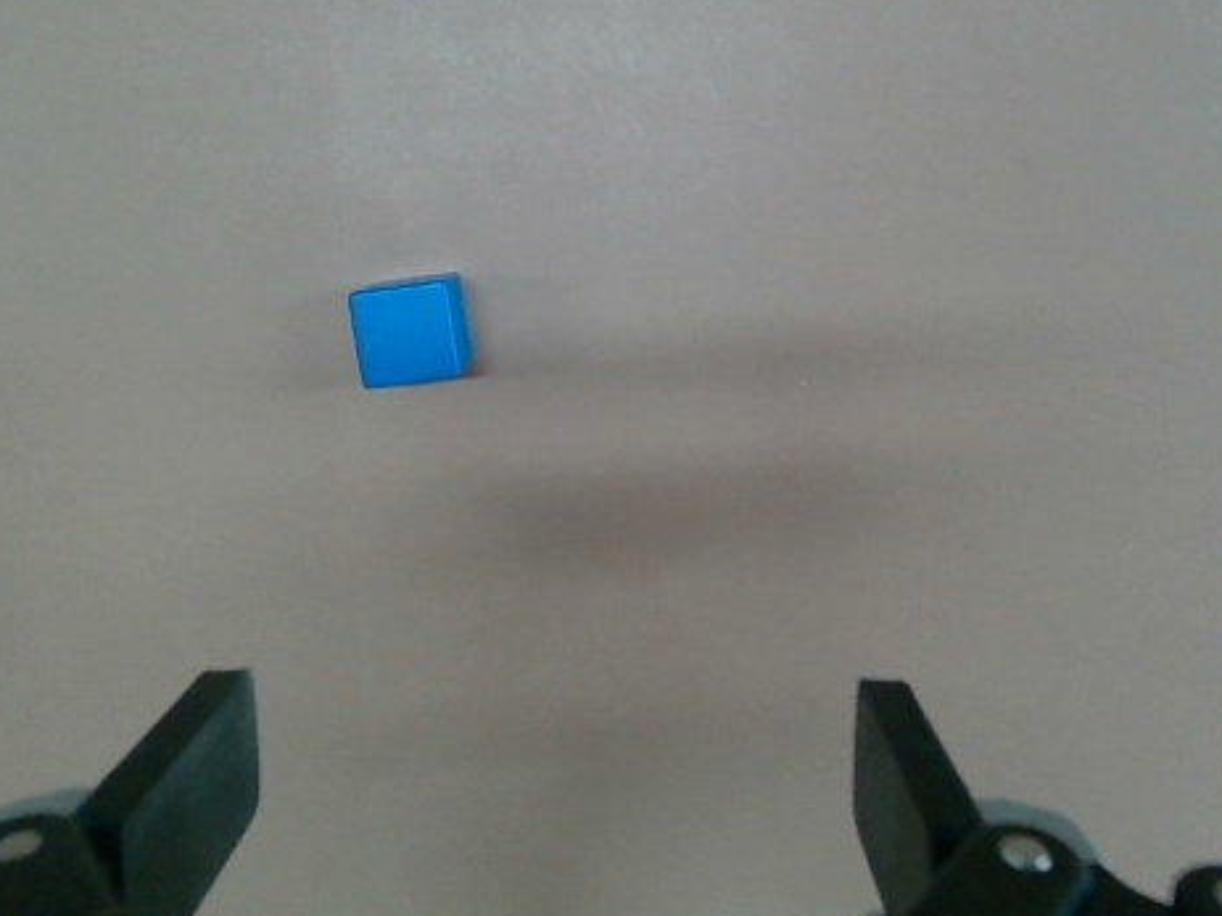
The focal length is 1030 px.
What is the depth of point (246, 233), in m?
0.546
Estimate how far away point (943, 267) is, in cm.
55.9
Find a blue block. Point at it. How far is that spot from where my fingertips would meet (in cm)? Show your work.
Where the fingertips would meet: pixel (565, 698), depth ≈ 16.4 cm
Blue block: pixel (410, 323), depth ≈ 50.8 cm
Forward = object depth - fingertip depth = 50.8 - 16.4 = 34.4 cm
Right of the fingertips ≈ -9.9 cm
Down from the fingertips ≈ -6.1 cm
Distance = √(forward² + right² + down²) = √(34.4² + (-9.9)² + (-6.1)²) = 36.3 cm
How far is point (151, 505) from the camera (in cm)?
56.4
